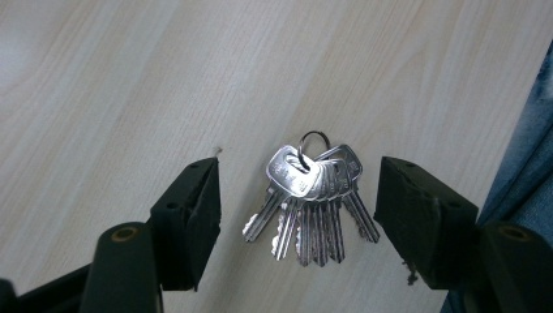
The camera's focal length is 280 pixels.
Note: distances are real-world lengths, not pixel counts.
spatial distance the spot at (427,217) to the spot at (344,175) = 7.3 centimeters
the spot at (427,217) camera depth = 7.2 centimeters
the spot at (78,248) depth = 14.2 centimeters
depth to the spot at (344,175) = 14.5 centimeters
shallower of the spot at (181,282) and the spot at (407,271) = The spot at (181,282)
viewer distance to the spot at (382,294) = 14.3 centimeters
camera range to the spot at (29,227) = 14.2 centimeters
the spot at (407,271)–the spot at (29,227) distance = 19.4 centimeters
